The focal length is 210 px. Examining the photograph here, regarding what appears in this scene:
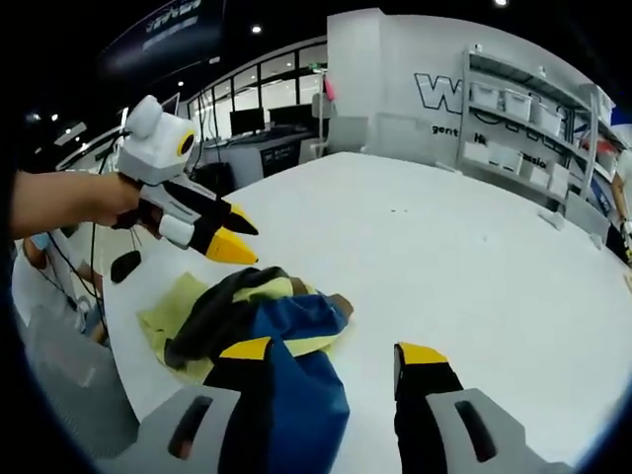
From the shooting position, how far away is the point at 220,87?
11.839 ft

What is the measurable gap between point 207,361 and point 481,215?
64.3 cm

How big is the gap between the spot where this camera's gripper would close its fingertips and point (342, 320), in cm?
7.5

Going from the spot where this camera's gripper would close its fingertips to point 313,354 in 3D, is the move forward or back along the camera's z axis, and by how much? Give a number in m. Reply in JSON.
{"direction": "forward", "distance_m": 0.055}

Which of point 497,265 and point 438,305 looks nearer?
point 438,305

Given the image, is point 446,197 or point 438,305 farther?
point 446,197

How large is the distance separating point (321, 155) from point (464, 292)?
2.257 meters

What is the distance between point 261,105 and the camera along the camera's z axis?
342.4cm

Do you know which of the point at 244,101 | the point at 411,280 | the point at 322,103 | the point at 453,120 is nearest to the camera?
the point at 411,280

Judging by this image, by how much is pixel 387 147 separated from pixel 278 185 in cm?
101.1

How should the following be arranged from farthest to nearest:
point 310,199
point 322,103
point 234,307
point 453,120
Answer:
point 322,103, point 453,120, point 310,199, point 234,307

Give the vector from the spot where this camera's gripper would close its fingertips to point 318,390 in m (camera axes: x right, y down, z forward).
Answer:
(-0.019, 0.062, 0.014)

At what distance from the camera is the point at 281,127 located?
219.8 cm

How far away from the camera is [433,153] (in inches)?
49.69

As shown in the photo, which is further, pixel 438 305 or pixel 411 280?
pixel 411 280

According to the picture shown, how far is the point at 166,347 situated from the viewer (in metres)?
0.172

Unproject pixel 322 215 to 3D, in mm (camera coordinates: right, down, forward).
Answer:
(-12, -68, 447)

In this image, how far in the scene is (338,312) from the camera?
7.92 inches

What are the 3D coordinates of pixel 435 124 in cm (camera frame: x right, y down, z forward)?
(127.1, -144.2, 191.2)

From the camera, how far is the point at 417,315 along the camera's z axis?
0.233 m

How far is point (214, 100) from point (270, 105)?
2173 millimetres

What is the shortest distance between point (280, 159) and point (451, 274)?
87.64 inches

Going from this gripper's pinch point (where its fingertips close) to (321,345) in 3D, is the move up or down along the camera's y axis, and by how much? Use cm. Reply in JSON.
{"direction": "down", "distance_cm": 4.0}

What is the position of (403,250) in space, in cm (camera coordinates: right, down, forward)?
(12.8, 0.5, 34.1)

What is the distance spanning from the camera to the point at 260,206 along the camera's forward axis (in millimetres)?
501

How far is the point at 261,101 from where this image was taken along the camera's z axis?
3.377m

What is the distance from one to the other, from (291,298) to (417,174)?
28.72 inches
